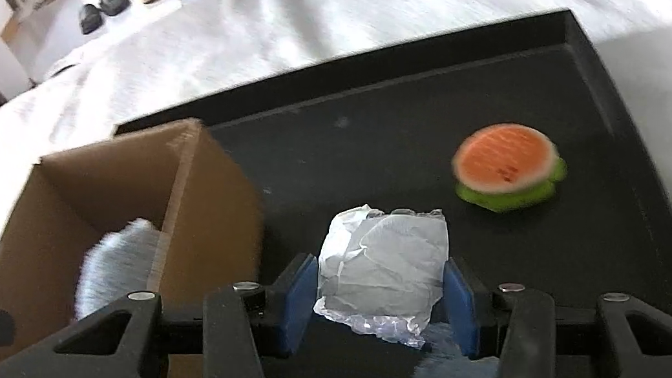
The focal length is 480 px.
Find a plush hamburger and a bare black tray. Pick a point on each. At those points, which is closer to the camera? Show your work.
Plush hamburger: at (505, 168), depth: about 24.6 cm
Bare black tray: at (329, 139), depth: about 33.3 cm
Compare the depths: 24.6 < 33.3
Answer: plush hamburger
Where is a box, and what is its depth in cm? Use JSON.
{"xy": [214, 232], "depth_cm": 22.9}
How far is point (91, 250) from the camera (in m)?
0.29
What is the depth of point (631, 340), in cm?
6.9
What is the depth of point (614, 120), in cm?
26.8
